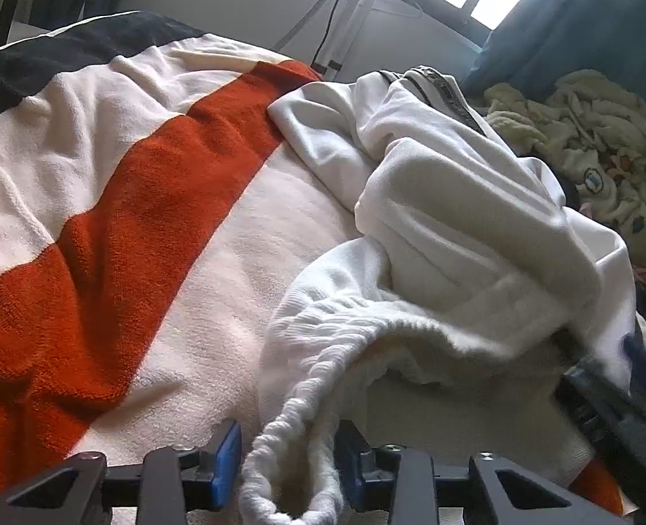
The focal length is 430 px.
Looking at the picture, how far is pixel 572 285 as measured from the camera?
0.197 metres

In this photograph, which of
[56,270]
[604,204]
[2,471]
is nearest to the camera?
[2,471]

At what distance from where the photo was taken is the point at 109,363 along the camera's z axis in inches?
5.68

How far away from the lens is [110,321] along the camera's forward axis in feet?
0.525

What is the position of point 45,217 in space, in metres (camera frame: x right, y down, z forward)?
(-0.149, -0.028, 0.191)

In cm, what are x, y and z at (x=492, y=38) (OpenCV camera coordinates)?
(62.1, -81.8, 126.9)

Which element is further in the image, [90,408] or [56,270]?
[56,270]

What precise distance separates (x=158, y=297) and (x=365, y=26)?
153.4 centimetres

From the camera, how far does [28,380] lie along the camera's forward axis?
0.125 m

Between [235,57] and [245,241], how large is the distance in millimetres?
286

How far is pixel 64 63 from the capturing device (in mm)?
270

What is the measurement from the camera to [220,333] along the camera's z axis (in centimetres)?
18.4

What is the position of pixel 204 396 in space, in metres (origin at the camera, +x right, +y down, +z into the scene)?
(-0.047, 0.053, 0.155)

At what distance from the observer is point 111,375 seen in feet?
0.461

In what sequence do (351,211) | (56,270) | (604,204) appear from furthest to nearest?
(604,204) → (351,211) → (56,270)

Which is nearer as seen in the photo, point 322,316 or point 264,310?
point 322,316

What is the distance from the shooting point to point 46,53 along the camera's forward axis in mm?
266

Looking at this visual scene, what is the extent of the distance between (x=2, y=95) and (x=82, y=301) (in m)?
0.186

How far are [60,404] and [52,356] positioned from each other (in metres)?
0.023

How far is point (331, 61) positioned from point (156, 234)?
4.639ft

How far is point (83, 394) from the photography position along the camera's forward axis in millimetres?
128

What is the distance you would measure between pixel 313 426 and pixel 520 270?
142 mm

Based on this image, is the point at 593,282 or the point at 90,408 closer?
the point at 90,408
